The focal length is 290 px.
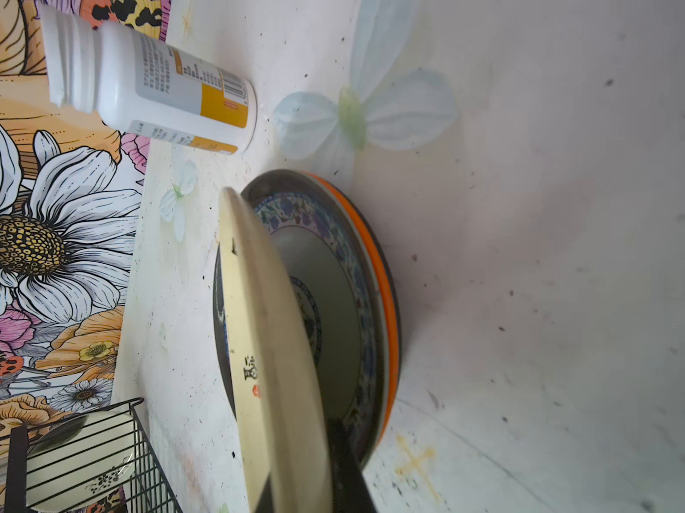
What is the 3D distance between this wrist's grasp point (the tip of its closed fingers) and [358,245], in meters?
0.06

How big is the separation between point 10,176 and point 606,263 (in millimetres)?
511

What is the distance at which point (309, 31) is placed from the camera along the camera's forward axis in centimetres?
16.4

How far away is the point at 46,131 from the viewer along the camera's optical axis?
29.8cm

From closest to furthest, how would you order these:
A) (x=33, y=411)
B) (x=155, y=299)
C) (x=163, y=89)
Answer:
(x=163, y=89)
(x=155, y=299)
(x=33, y=411)

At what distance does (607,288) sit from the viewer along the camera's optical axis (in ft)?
0.30

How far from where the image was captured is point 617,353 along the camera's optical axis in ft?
0.29

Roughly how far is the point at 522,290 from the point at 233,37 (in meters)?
0.24

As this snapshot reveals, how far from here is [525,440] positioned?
103mm

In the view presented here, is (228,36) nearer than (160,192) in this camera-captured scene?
Yes

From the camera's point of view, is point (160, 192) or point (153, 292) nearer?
point (160, 192)

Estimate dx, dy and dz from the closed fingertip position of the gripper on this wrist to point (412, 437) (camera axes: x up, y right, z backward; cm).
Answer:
(-2.1, 4.2, -3.9)

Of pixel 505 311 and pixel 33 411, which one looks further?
pixel 33 411

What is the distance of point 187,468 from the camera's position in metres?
0.32

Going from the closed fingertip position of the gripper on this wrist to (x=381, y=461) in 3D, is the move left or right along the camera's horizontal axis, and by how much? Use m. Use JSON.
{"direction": "right", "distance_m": 0.030}

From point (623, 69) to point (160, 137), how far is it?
20.5 cm

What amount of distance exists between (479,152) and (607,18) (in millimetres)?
40

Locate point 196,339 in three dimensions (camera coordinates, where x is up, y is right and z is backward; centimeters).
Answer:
(-8.2, -15.5, -28.5)

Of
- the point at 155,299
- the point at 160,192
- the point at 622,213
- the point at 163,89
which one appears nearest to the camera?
the point at 622,213

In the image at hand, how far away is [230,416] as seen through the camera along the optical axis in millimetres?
242

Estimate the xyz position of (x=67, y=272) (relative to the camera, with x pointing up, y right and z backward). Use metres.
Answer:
(-0.023, -0.429, -0.405)

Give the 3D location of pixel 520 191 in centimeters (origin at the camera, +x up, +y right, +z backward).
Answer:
(2.0, 5.8, -10.3)

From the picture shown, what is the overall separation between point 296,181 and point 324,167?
2.7cm

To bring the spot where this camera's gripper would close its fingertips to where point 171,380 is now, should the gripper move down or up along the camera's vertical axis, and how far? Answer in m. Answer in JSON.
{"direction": "down", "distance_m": 0.095}

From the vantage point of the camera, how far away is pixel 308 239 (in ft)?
0.47

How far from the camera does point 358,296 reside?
116 mm

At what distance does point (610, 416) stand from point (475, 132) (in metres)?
0.09
